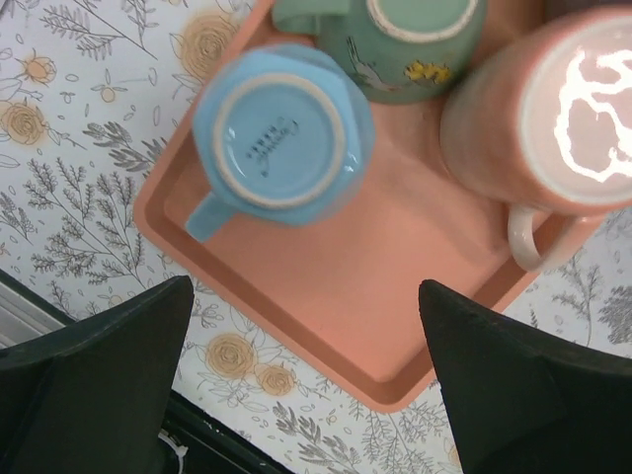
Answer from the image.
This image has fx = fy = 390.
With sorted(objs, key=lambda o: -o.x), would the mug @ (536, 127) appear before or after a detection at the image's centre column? before
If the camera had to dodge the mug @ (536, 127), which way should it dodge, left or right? left
